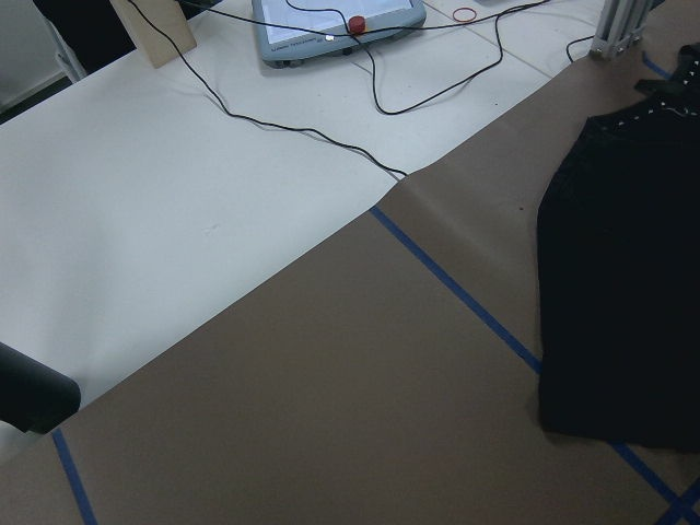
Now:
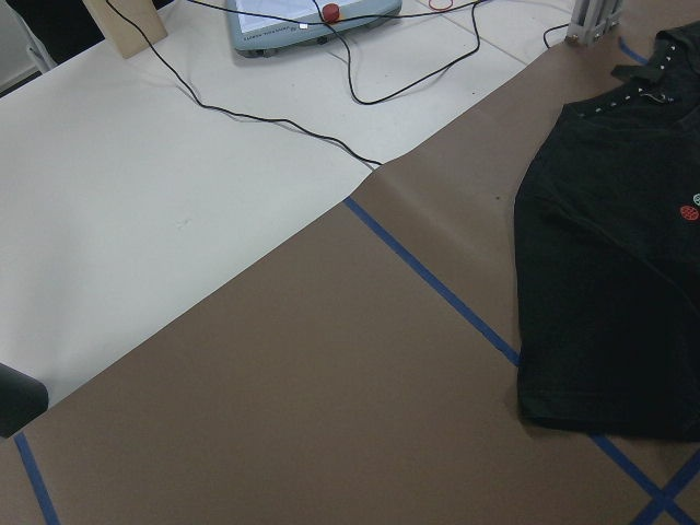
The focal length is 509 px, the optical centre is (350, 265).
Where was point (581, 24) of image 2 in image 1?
[605, 39]
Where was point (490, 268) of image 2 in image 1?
[513, 278]
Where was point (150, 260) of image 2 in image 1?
[179, 264]
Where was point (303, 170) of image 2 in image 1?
[328, 178]
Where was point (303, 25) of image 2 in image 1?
[329, 37]
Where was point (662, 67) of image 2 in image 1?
[685, 82]
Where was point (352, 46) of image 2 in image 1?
[377, 57]
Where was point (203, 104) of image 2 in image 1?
[231, 113]
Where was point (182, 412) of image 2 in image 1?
[212, 412]
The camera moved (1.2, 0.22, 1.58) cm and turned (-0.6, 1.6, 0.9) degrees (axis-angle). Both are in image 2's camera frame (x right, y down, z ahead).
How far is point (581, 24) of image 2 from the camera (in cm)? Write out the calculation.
Same point in image 1: (605, 39)
Lens distortion: small
Corrected for the turn = (605, 39) rotated by (0.6, -1.6, -0.9) degrees = (585, 32)
Parallax in y = 32 − 24 = 8 px, too small to triangulate
Depth ≈ 62.2 cm
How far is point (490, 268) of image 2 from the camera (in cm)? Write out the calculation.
Same point in image 1: (513, 278)
Lens distortion: small
Corrected for the turn = (513, 278) rotated by (0.6, -1.6, -0.9) degrees = (498, 270)
Parallax in x = 498 − 490 = 8 px, too small to triangulate
Depth ≈ 50.8 cm
